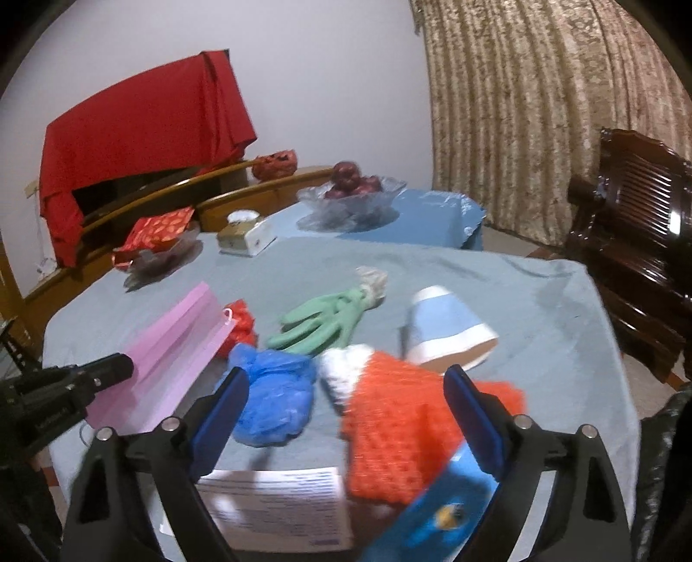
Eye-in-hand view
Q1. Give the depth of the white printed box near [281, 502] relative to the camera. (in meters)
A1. 0.115 m

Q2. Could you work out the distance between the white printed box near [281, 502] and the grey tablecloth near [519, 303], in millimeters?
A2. 326 mm

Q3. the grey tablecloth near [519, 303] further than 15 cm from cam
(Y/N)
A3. Y

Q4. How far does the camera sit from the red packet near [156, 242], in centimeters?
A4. 48.7 cm

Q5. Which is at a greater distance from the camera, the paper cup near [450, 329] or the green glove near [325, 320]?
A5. The green glove

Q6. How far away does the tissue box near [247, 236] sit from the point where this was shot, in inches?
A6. 20.2 in

